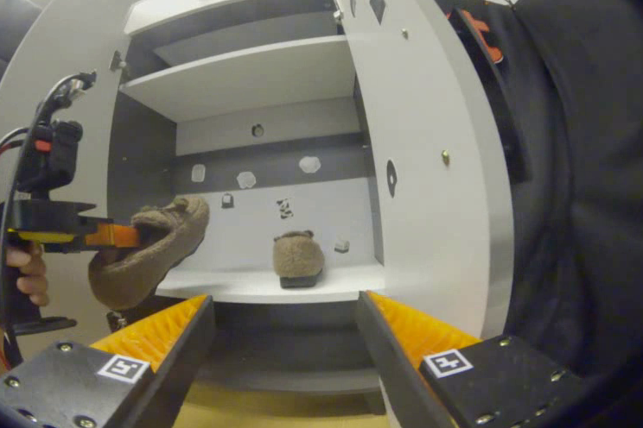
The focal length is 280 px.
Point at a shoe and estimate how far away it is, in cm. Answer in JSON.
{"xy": [298, 254], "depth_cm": 38.7}
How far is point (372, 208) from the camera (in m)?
0.581
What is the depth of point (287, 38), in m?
0.635
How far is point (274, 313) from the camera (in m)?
0.596
